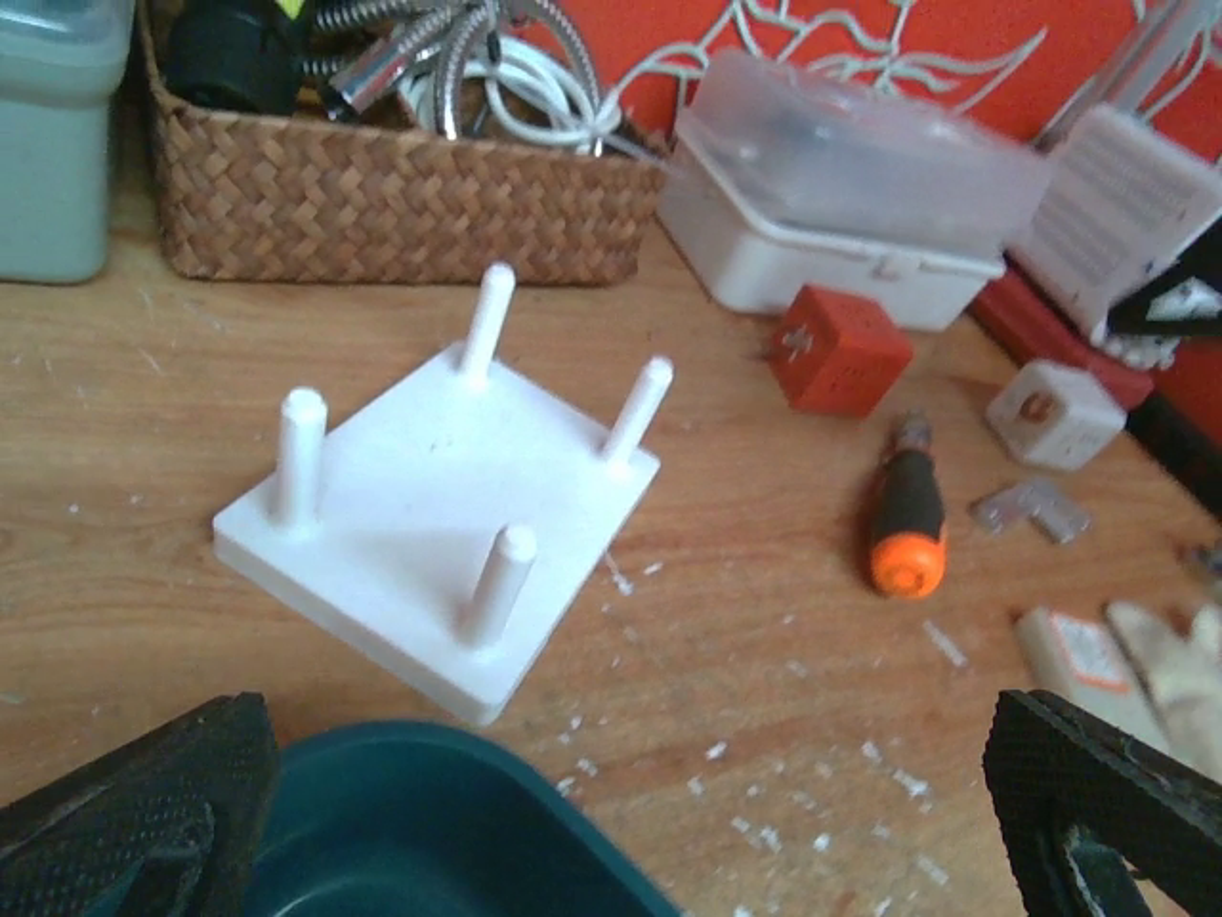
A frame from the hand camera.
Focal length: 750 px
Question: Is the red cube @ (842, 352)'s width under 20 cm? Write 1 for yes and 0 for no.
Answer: 1

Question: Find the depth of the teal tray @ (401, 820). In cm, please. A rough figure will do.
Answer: The teal tray @ (401, 820) appears at a camera distance of 20 cm.

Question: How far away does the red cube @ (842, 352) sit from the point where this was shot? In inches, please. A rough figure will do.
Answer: In this image, the depth of the red cube @ (842, 352) is roughly 17 in.

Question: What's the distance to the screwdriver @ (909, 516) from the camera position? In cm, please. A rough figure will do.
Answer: The estimated depth of the screwdriver @ (909, 516) from the camera is 37 cm.

